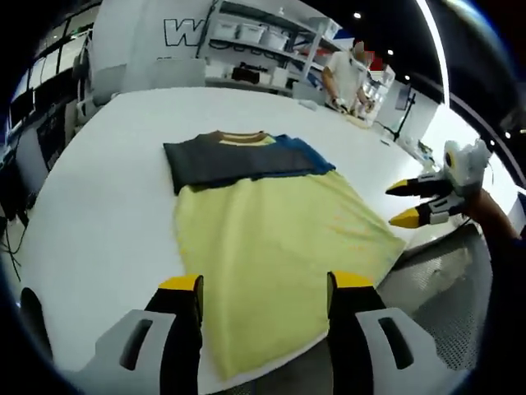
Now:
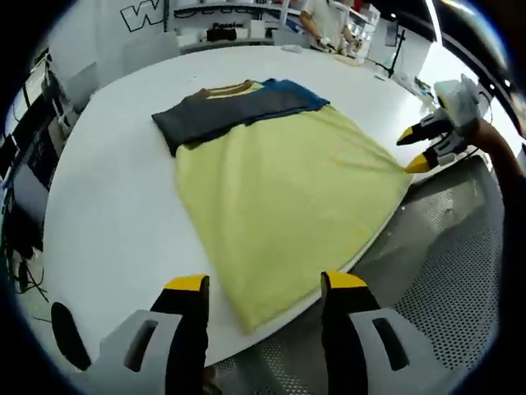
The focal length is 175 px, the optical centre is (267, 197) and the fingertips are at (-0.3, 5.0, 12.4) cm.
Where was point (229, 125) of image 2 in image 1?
[238, 177]
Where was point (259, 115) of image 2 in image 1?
[267, 172]
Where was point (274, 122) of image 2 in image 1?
[281, 181]
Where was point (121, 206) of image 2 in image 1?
[114, 227]
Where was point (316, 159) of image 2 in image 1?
[314, 225]
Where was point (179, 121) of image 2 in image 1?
[190, 160]
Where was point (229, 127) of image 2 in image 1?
[237, 178]
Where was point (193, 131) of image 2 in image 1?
[202, 175]
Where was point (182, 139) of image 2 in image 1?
[190, 180]
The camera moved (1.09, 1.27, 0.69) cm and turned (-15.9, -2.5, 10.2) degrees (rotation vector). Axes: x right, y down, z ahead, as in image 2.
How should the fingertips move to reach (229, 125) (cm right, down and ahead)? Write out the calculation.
In image 1: (238, 177)
Lens distortion: small
Without the rotation = (238, 177) rotated by (15.9, 2.5, -10.2) degrees = (236, 131)
Disparity in x = 236 - 229 = 7 px, too small to triangulate
Depth ≈ 25.0 cm
Right of the camera ≈ -5.8 cm
Down from the camera ≈ -11.1 cm
From the fingertips = (right, down, depth) - fingertips = (-5.8, -11.1, 25.0) - (-0.3, 5.0, 12.4) = (-5.5, -16.1, 12.6) cm
If I closed now, would that point be between the fingertips? no
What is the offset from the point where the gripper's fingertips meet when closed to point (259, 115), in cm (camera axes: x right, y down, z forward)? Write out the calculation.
In image 1: (267, 172)
Lens distortion: small
Without the rotation = (267, 172) rotated by (15.9, 2.5, -10.2) degrees = (266, 119)
Disparity in x = 266 - 259 = 7 px, too small to triangulate
Depth ≈ 27.5 cm
Right of the camera ≈ -1.3 cm
Down from the camera ≈ -13.9 cm
From the fingertips = (right, down, depth) - fingertips = (-1.3, -13.9, 27.5) - (-0.3, 5.0, 12.4) = (-1.0, -18.9, 15.1) cm
If I closed now, would that point be between the fingertips? no
